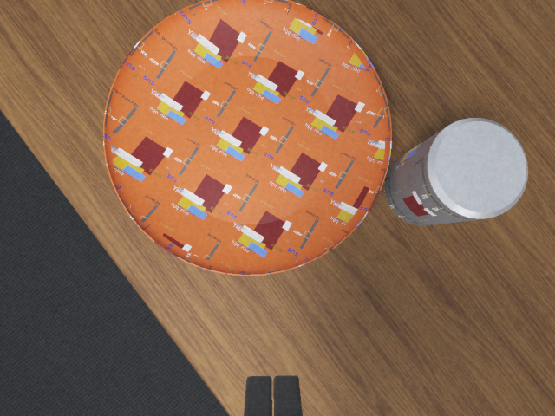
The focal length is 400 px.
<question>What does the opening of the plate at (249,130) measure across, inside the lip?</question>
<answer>approximately 10 inches</answer>
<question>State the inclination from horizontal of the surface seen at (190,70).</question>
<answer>approximately 17 deg</answer>
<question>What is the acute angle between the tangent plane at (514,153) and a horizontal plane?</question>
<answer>approximately 0 deg</answer>
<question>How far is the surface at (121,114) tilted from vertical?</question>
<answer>approximately 54 deg</answer>
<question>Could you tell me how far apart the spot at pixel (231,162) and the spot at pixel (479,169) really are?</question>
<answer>approximately 8 inches</answer>
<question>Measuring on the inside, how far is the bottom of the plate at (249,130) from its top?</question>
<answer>approximately 1 inch</answer>
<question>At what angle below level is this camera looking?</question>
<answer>approximately 84 deg</answer>
